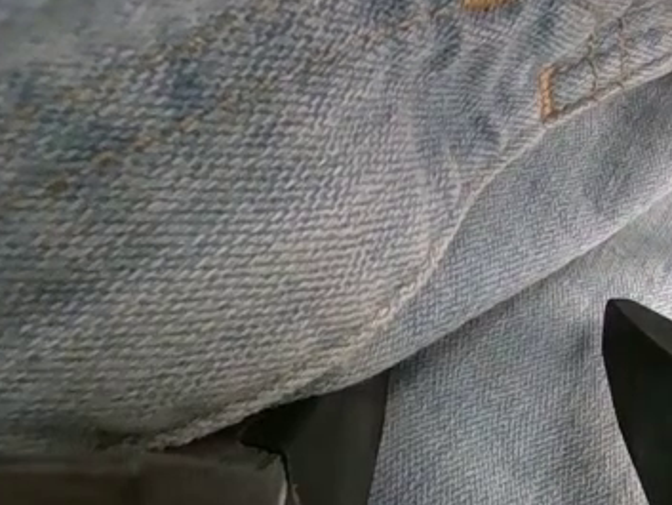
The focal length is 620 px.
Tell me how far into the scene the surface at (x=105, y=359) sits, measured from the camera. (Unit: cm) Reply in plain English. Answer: The range from the camera to the surface at (x=105, y=359) is 7.1cm.
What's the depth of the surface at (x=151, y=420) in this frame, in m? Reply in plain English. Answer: From the viewpoint of this photo, the surface at (x=151, y=420) is 0.072m away.
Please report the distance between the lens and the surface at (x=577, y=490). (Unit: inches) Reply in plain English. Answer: From where the picture was taken, the surface at (x=577, y=490) is about 4.1in away.
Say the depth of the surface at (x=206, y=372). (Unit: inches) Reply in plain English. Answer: The surface at (x=206, y=372) sits 2.9in from the camera.
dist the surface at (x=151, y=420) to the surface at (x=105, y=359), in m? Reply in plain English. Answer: Going straight from the surface at (x=151, y=420) to the surface at (x=105, y=359) covers 0.008m.
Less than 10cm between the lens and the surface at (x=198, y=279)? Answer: yep
